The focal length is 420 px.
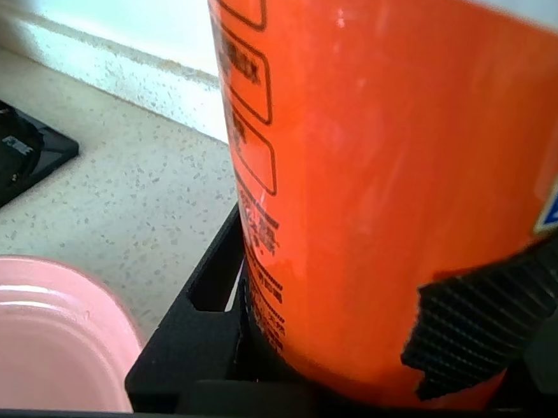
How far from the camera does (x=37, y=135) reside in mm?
320

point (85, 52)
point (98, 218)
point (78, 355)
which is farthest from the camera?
point (85, 52)

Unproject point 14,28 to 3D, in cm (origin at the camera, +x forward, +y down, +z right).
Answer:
(40.0, -16.4, -23.8)

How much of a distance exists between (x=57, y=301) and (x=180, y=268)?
5.7cm

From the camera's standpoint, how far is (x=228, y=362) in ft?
0.246

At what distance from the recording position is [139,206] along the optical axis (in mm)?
265

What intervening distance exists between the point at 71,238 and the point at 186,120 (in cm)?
11.4

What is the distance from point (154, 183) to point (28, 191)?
3.26 inches

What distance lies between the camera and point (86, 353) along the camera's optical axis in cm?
18.2

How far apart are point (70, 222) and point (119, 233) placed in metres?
0.035

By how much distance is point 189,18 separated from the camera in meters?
0.253

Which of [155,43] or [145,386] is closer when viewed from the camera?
[145,386]

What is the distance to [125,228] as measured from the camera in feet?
0.830

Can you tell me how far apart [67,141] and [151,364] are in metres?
0.280

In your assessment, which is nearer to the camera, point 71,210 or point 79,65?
point 71,210

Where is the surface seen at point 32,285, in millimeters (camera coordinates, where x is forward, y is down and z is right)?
(203, 35, -113)

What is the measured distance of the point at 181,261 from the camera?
0.231 metres

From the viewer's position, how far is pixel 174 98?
0.303m

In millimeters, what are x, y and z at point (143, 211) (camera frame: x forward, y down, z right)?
(261, 2, -81)

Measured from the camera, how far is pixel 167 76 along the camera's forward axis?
291 millimetres

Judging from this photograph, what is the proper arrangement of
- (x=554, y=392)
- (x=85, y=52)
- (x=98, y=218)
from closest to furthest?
(x=554, y=392)
(x=98, y=218)
(x=85, y=52)

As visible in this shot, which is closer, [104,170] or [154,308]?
[154,308]

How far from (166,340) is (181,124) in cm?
26.1
